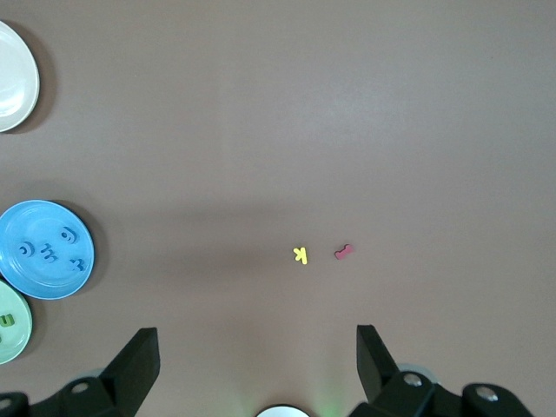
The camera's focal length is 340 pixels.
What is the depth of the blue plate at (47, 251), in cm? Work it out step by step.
Actual span ≈ 19.6 cm
Edges: (46, 201), (46, 299)
Span in the image = 299 - 201 = 98 px
Distance = focal length × actual span / span in the image = 340 × 19.6 / 98 = 68.0 cm
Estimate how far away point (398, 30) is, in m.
0.570
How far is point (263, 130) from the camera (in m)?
0.611
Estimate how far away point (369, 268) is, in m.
0.646
